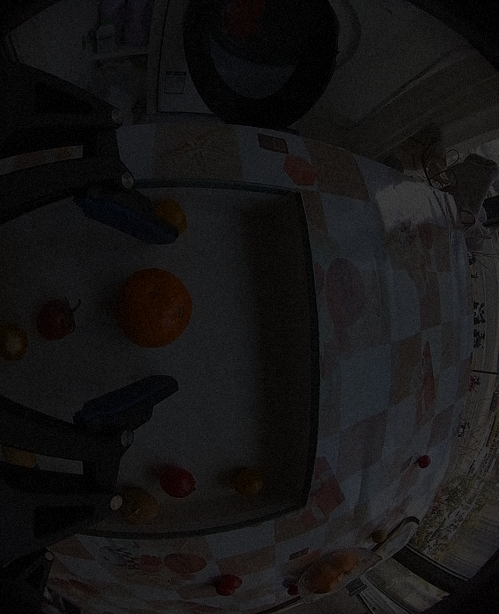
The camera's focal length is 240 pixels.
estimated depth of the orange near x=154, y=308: 3.9 inches
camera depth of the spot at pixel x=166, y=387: 4.0 inches
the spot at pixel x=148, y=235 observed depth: 4.0 inches
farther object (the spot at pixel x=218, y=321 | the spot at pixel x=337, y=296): the spot at pixel x=337, y=296
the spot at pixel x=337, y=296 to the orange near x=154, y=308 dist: 5.1 inches
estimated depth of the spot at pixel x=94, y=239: 4.7 inches
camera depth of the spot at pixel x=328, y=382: 6.4 inches
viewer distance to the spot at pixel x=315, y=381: 4.8 inches
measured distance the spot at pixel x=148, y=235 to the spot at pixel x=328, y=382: 6.0 inches
